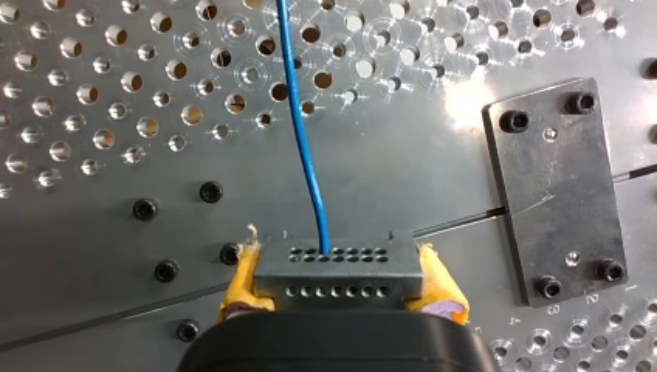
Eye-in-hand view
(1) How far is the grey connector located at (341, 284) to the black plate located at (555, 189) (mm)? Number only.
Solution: 146
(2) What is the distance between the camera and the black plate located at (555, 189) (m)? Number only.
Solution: 0.216
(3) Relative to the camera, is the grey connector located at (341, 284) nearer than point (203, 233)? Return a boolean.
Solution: true
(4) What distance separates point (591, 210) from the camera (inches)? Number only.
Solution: 8.6
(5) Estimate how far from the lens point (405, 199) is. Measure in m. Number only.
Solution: 0.218
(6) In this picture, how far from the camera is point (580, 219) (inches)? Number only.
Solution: 8.6
